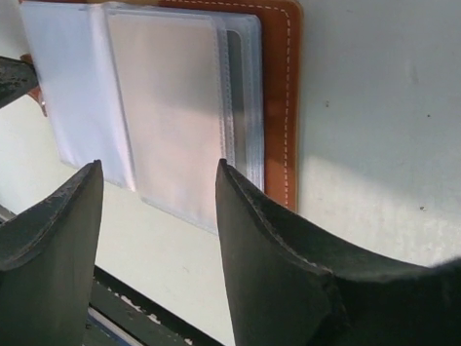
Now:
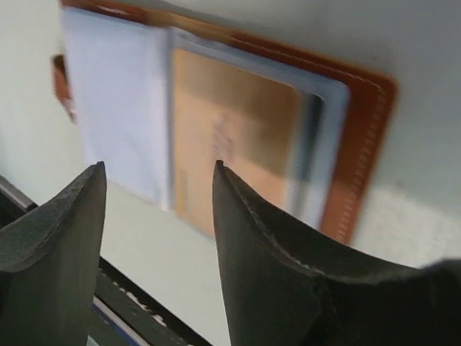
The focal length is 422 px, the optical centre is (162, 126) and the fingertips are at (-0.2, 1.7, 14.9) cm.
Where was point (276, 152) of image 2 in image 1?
[209, 97]
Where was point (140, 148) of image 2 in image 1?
[100, 129]
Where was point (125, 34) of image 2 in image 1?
[71, 17]
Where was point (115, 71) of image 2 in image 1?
[69, 55]
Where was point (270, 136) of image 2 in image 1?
[201, 84]
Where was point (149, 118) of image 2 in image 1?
[102, 95]
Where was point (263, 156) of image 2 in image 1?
[199, 103]
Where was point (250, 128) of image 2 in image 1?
[183, 80]
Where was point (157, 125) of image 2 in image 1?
[110, 100]
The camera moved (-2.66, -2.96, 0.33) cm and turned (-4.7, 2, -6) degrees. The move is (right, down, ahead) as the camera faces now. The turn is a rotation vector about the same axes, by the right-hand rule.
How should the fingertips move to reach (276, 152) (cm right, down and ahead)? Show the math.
Match in image 1: (209, 97)
Lens distortion: small
Without the rotation = (209, 97) rotated by (4.7, -2, 6) degrees = (199, 67)
Parallax in y = 67 - 152 = -85 px
Pixels from centre = 67 - 126 = -59 px
Depth = (focal length · move down - pixels from centre · move ahead) / parallax = (422 · (-2.96) - (-59) · 0.33) / (-85) = (-1249.12 - (-19.47)) / (-85) = -1229.65 / (-85) = 14.5 cm
Right of the camera = (x - centre x) · depth / focal length = (276 - 162) · 14.5 / 422 = 3.9 cm
Down from the camera = (y - centre y) · depth / focal length = (152 - 126) · 14.5 / 422 = 0.9 cm
From the fingertips = (right, down, depth) - fingertips = (3.9, 0.9, 14.5) - (-0.2, 1.7, 14.9) = (4.1, -0.8, -0.4) cm
Is that point where the fingertips would close? maybe
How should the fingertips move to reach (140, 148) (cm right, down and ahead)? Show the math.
Match in image 1: (100, 129)
Lens distortion: small
Without the rotation = (100, 129) rotated by (4.7, -2, 6) degrees = (86, 87)
Parallax in y = 87 - 148 = -61 px
Pixels from centre = 87 - 126 = -39 px
Depth = (focal length · move down - pixels from centre · move ahead) / parallax = (422 · (-2.96) - (-39) · 0.33) / (-61) = (-1249.12 - (-12.87)) / (-61) = -1236.25 / (-61) = 20.3 cm
Right of the camera = (x - centre x) · depth / focal length = (140 - 162) · 20.3 / 422 = -1.1 cm
Down from the camera = (y - centre y) · depth / focal length = (148 - 126) · 20.3 / 422 = 1.1 cm
From the fingertips = (right, down, depth) - fingertips = (-1.1, 1.1, 20.3) - (-0.2, 1.7, 14.9) = (-0.9, -0.6, 5.4) cm
Is that point where the fingertips would close? no
